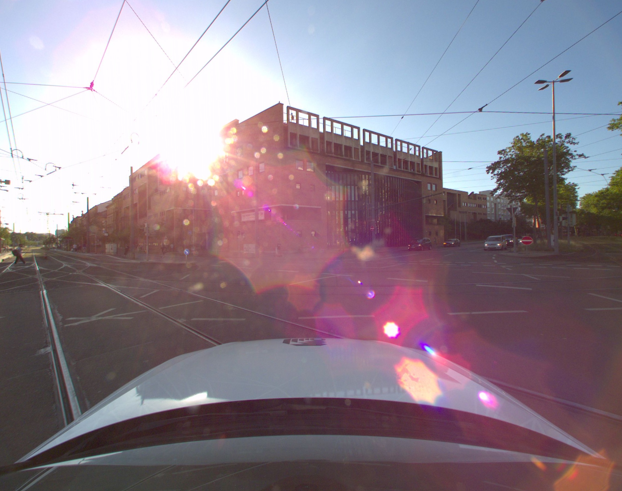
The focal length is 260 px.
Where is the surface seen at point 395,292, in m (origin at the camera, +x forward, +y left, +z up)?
(7.47, -2.35, -1.31)

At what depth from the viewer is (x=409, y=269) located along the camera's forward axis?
1293cm

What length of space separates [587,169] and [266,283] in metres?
20.9

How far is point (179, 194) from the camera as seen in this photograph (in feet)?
164

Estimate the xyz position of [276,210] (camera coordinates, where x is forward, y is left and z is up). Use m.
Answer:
(36.16, 4.82, 4.79)

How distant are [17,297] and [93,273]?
734 centimetres

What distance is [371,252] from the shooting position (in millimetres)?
33344

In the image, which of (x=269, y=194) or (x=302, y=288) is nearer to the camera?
(x=302, y=288)

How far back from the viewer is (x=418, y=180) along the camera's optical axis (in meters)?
52.3

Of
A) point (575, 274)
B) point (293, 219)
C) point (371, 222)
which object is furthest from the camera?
point (371, 222)

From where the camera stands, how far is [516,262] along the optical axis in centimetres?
1565

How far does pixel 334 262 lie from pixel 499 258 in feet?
36.3

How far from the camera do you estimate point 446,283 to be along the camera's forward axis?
901 centimetres

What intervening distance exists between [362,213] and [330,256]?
50.8 feet

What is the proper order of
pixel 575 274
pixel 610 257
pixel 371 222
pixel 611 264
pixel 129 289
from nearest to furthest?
pixel 129 289, pixel 575 274, pixel 611 264, pixel 610 257, pixel 371 222

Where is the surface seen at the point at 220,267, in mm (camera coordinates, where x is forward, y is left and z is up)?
(16278, 5717, -1345)

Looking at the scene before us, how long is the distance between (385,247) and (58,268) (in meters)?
38.3

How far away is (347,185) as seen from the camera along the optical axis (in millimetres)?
40133

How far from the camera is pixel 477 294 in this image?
7164 mm

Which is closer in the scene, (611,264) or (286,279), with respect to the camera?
(286,279)

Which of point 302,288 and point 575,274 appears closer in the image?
point 302,288

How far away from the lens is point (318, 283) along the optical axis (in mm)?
9374

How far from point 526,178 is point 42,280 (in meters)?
41.1
